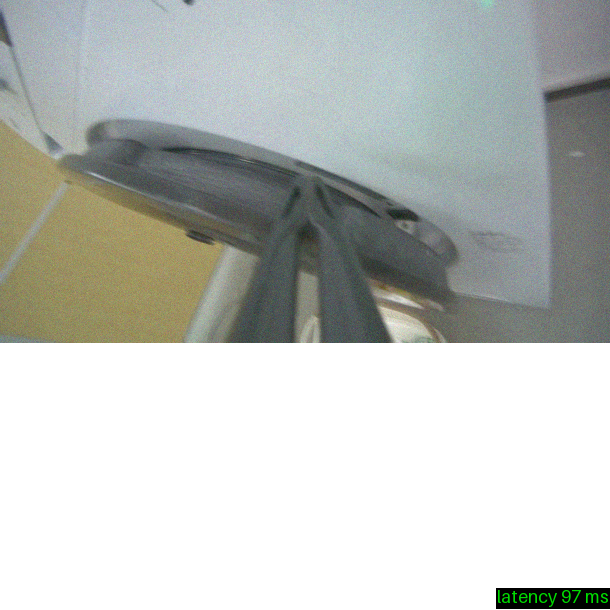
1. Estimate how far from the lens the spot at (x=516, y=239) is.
15.3 cm.
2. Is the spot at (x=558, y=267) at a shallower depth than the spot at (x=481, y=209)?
No.
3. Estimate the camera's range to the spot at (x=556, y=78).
53.4 cm.
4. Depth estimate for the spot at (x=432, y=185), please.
12.3 cm.
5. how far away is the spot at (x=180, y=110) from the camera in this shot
12.9 cm.
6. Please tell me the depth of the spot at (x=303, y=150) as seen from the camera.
12.8 cm.
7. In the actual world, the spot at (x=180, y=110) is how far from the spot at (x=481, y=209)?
17.6 cm.
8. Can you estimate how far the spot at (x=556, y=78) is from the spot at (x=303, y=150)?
76.3 cm.
